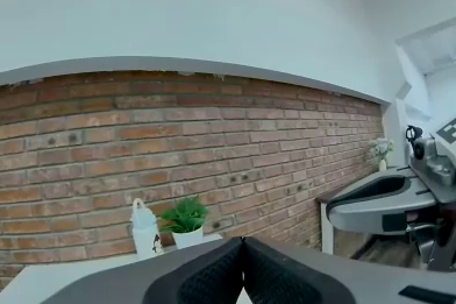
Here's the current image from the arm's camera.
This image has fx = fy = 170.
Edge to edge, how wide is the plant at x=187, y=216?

around 10.2 centimetres

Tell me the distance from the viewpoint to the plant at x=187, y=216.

around 54.5 centimetres

